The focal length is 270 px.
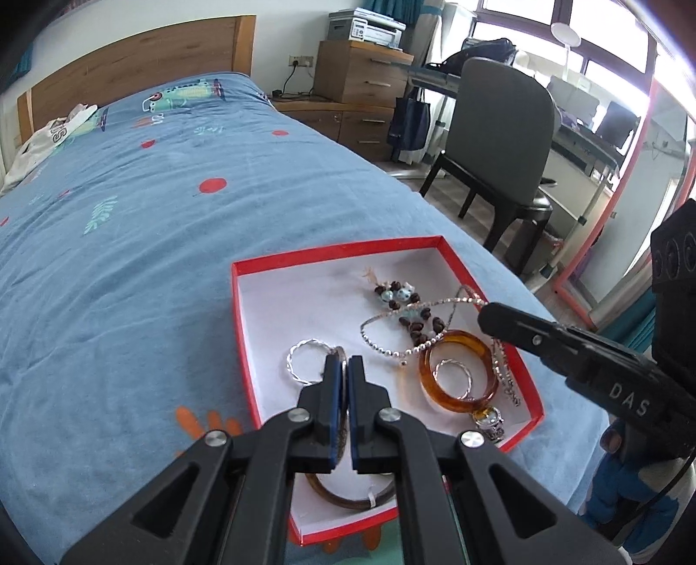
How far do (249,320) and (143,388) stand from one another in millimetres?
108

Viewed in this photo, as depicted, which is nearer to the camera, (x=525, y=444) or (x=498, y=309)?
(x=498, y=309)

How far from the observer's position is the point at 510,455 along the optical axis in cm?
15.9

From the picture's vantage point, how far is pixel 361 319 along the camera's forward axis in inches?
9.07

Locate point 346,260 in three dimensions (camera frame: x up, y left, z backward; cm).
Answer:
(2.9, -0.2, -24.3)

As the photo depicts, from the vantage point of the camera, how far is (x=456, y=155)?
851mm

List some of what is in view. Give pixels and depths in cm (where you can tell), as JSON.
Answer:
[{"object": "silver bead chain", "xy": [396, 354]}, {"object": "twisted silver ring", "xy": [305, 365]}, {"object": "white garment", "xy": [48, 135]}, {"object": "dark bangle", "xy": [348, 496]}, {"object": "blue bedspread", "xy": [131, 261], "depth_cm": 22.7}, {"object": "red box", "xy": [335, 254], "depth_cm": 23.3}]

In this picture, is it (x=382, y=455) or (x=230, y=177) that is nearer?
(x=382, y=455)

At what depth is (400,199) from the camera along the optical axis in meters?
0.385

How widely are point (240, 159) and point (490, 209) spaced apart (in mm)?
1677

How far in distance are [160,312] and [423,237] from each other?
0.258 meters

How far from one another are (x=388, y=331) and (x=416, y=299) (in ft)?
0.136

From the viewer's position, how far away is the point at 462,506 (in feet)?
0.162

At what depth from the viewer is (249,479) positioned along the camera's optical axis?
50 millimetres

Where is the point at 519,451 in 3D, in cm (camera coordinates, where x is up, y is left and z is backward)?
(-13.5, -14.8, -16.1)

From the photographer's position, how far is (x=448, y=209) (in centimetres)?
143.1

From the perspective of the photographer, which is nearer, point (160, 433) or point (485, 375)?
point (160, 433)

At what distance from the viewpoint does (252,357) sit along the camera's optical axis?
193mm
